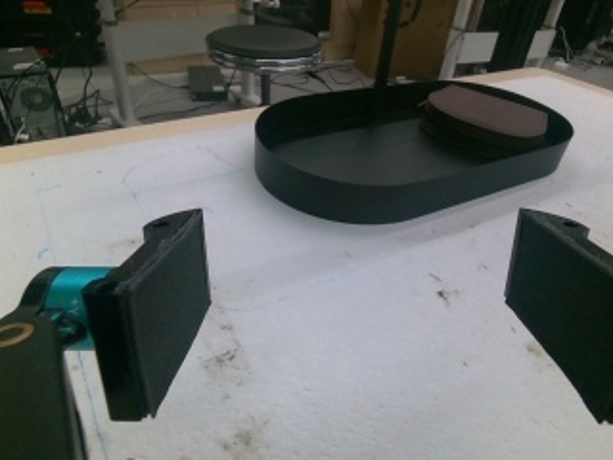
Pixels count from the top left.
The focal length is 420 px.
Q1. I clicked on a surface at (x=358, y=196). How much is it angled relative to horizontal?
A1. 88 degrees

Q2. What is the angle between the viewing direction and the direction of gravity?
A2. 53 degrees

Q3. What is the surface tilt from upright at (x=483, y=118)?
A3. 87 degrees

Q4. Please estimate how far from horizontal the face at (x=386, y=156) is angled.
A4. 1 degree

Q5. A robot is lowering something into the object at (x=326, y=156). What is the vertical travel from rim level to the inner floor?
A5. 0.029 m

